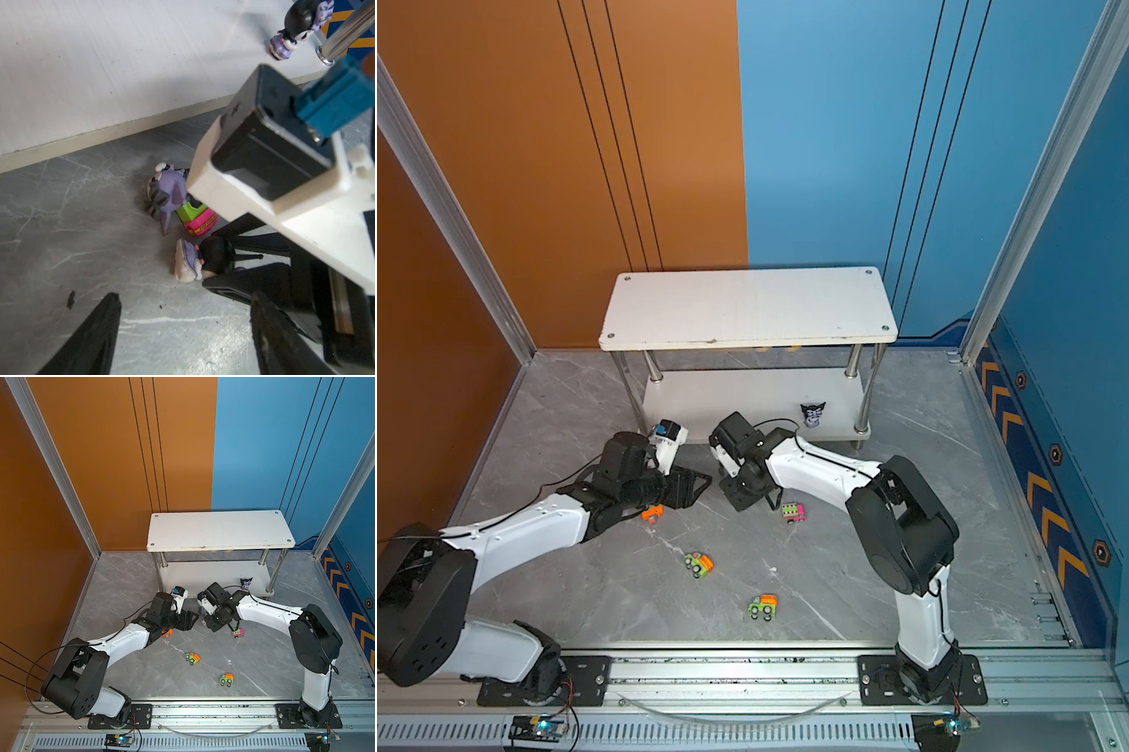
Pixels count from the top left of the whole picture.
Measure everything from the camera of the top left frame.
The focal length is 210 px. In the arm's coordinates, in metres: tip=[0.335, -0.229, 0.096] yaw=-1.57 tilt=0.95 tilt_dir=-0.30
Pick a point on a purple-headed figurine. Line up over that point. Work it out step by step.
Purple-headed figurine: at (168, 191)
Going straight down, the gripper lands at: (142, 296)
Offset right in the image ~ 0.006 m
Offset up in the image ~ 0.070 m
Image right, in the arm's axes = (cos(yaw), sin(yaw)) = (cos(-1.57), sin(-1.57)) = (0.001, -1.000)
Image up, in the arm's axes = (-sin(yaw), cos(yaw)) = (1.000, 0.001)
Move = offset right * image right + offset up * image up = 0.006 * (0.001, -1.000) + 0.070 * (1.000, 0.001) = (0.070, -0.006) m
Target = tip + move = (0.335, -0.229) + (0.070, -0.006) = (0.405, -0.235) m
Length of the move = sqrt(0.070**2 + (-0.006)**2) = 0.070 m
Lined up to begin with (within 0.02 m)? 0.070 >= 0.02, so no
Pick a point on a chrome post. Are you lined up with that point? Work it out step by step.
Chrome post: at (354, 28)
Going straight down, the gripper lands at: (142, 296)
Offset right in the image ~ 0.212 m
Offset up in the image ~ 0.272 m
Image right, in the arm's axes = (cos(yaw), sin(yaw)) = (cos(-1.57), sin(-1.57)) = (0.001, -1.000)
Image up, in the arm's axes = (-sin(yaw), cos(yaw)) = (1.000, 0.001)
Move = offset right * image right + offset up * image up = 0.212 * (0.001, -1.000) + 0.272 * (1.000, 0.001) = (0.272, -0.212) m
Target = tip + move = (0.335, -0.229) + (0.272, -0.212) = (0.607, -0.441) m
Length of the move = sqrt(0.272**2 + (-0.212)**2) = 0.345 m
Lined up (within 0.02 m)? 0.345 >= 0.02, so no
